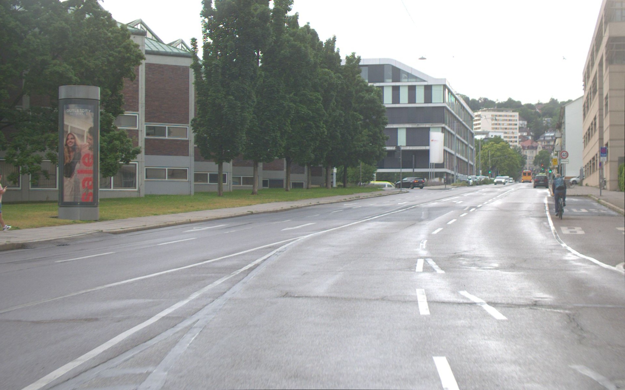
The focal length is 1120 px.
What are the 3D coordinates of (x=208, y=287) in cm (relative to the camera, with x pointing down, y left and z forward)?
(136, 144, 1580)

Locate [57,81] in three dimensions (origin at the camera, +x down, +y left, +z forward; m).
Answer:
(-5.06, 11.72, 51.65)

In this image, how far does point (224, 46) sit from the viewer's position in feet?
236

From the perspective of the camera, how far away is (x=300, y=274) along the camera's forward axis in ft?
59.0

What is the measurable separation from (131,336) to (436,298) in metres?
4.65

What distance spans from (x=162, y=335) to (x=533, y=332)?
144 inches

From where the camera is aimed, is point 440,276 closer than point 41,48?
Yes

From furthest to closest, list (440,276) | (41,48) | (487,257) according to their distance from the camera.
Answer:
(41,48)
(487,257)
(440,276)

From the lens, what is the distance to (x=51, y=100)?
63182 mm

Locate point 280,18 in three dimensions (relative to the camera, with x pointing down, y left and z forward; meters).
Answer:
(-10.92, 1.90, 70.93)

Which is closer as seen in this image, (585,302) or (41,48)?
(585,302)

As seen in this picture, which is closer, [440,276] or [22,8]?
[440,276]

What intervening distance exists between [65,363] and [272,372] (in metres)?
1.84

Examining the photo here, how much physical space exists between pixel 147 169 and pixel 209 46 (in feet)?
30.5

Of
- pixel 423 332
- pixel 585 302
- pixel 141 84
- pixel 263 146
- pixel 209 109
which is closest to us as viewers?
pixel 423 332

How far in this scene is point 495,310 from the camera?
12.9m

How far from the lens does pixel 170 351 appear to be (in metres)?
9.85

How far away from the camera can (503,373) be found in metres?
8.70

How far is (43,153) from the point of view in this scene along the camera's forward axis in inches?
2017

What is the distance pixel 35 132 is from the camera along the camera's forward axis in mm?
52945

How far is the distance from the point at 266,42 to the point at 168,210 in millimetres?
26952

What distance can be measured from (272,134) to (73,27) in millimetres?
28870

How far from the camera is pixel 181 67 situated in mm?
75740
